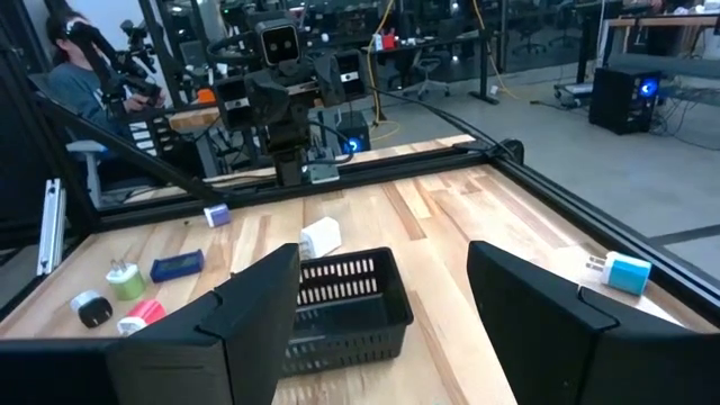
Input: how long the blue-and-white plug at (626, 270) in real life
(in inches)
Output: 2.4
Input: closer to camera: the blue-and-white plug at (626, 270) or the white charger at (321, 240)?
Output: blue-and-white plug
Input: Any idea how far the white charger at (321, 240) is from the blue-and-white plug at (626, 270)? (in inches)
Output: 13.0
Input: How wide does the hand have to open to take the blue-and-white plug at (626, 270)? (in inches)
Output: 1.3
